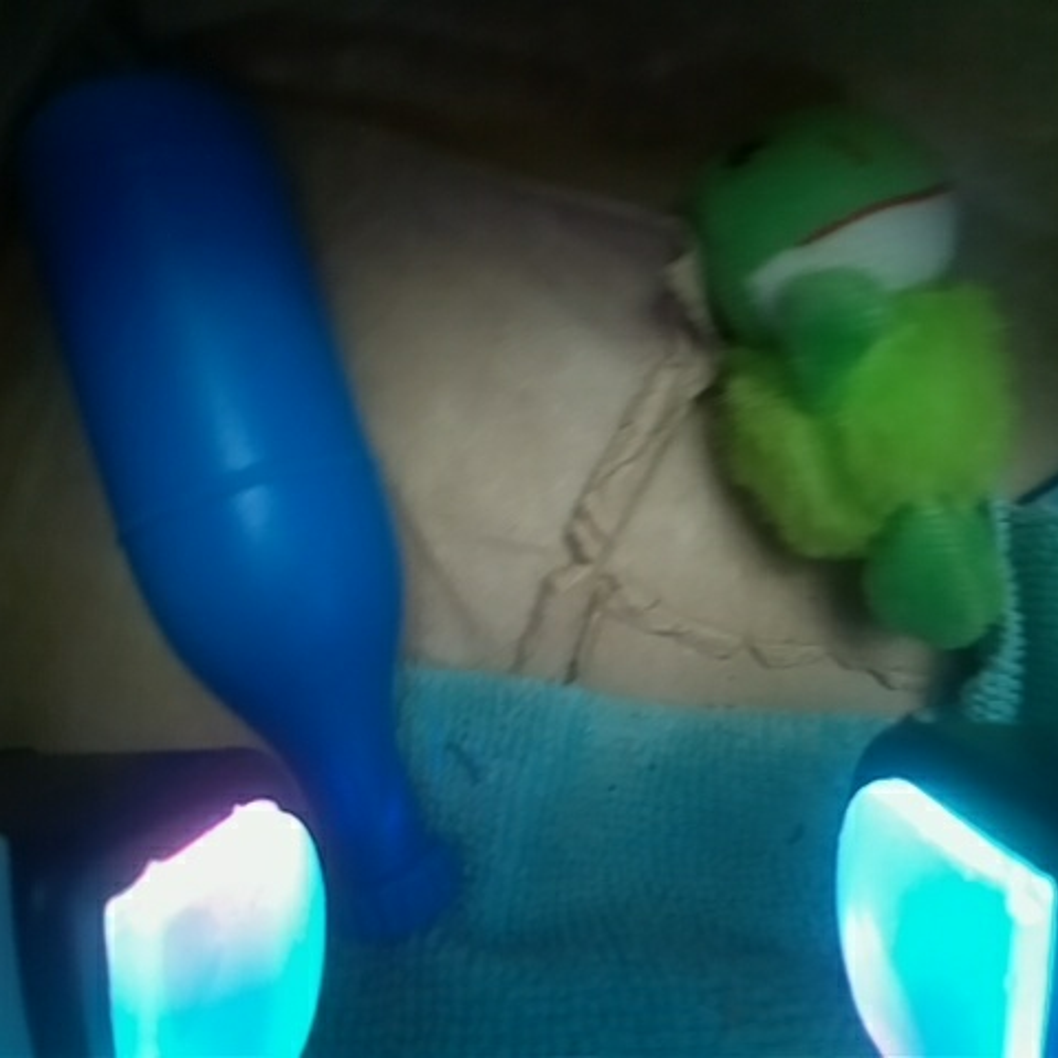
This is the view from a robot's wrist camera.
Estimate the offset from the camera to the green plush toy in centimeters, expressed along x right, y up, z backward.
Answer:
(3.9, 1.7, -9.1)
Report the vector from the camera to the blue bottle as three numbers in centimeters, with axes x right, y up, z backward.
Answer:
(-3.6, 0.7, -8.3)
